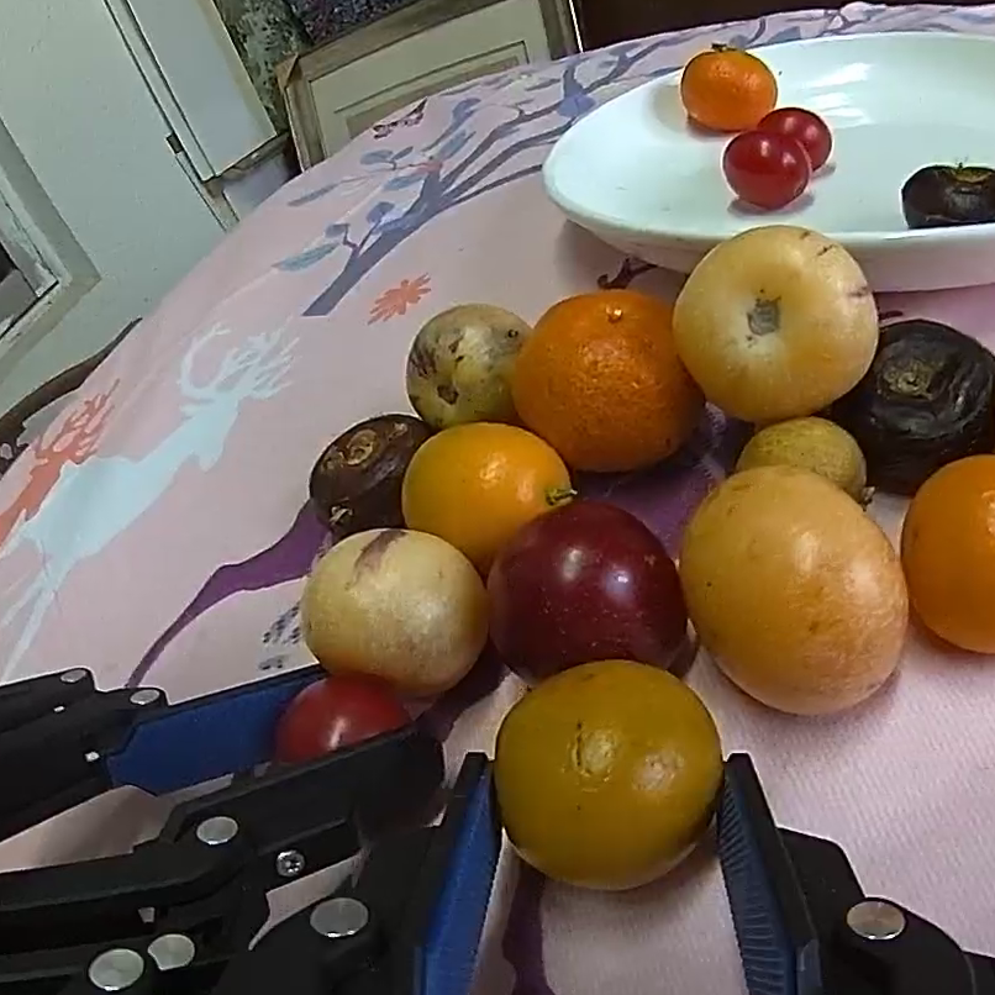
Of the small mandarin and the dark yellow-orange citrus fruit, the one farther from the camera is the small mandarin.
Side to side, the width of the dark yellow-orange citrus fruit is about 3.4 centimeters.
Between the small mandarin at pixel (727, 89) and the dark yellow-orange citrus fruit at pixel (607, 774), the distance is 31.5 centimeters.
